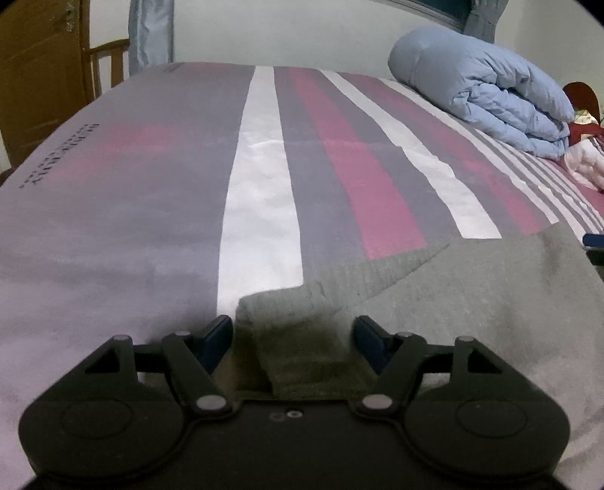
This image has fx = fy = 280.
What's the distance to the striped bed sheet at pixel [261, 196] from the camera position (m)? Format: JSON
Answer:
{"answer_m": 0.221}
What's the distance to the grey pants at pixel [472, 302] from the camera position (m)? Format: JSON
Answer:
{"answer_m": 0.164}
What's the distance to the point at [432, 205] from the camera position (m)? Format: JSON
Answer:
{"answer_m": 0.242}
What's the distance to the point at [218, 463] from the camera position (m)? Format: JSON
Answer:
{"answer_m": 0.040}
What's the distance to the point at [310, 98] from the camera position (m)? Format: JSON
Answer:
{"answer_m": 0.445}
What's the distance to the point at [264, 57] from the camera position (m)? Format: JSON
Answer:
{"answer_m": 1.066}
